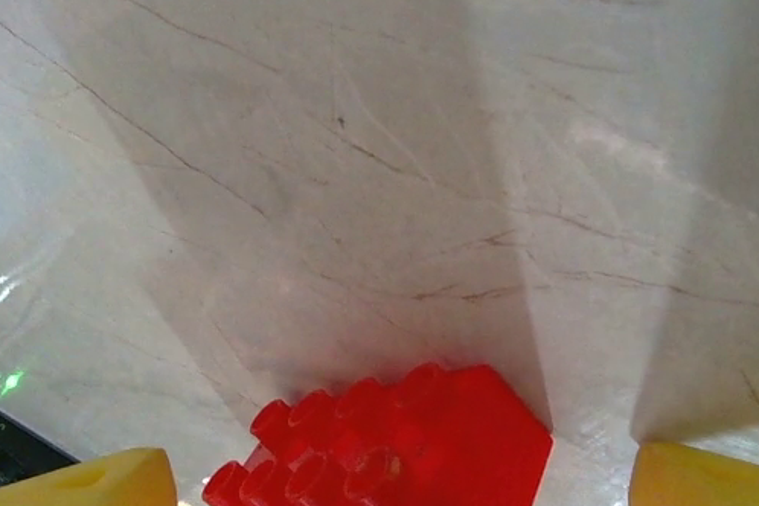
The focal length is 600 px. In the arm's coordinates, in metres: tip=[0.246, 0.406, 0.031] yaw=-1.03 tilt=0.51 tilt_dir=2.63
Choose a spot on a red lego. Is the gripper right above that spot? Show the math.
Red lego: pixel (378, 496)
Where the gripper would land: (400, 476)
Offset right in the image ≈ 0.002 m
Offset up in the image ≈ 0.011 m (measured parallel to the ground, though from here the point appears below the landing spot)
Image right, in the arm's axes = (cos(yaw), sin(yaw)) = (cos(-1.03), sin(-1.03)) = (0.515, -0.857)
Image up, in the arm's axes = (-sin(yaw), cos(yaw)) = (0.857, 0.515)
Move = offset right · image right + offset up · image up = 0.002 · (0.515, -0.857) + 0.011 · (0.857, 0.515) = (0.010, 0.004) m
Target = tip + move = (0.246, 0.406) + (0.010, 0.004) = (0.256, 0.410) m
Length of the move = √(0.010² + 0.004²) = 0.011 m
Lined up (within 0.02 m)? 0.011 < 0.02, so yes
